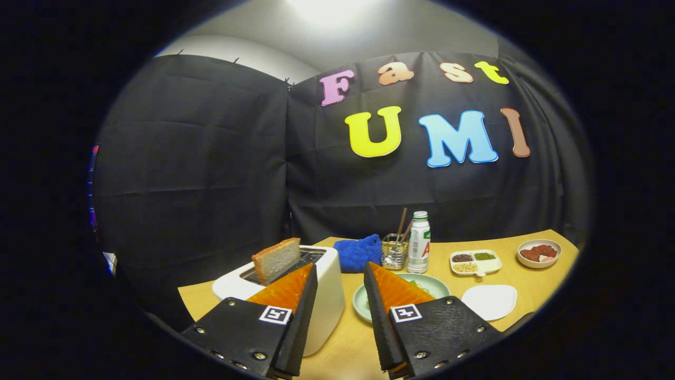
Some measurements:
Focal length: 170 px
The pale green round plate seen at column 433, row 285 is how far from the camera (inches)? 12.5 in
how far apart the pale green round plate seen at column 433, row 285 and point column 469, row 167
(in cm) 62.7 cm
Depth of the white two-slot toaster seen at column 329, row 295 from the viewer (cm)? 22.7 cm
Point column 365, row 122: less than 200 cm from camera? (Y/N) Y
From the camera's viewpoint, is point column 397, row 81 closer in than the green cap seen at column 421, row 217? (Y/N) N
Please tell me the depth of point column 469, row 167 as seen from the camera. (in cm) 63.0 cm
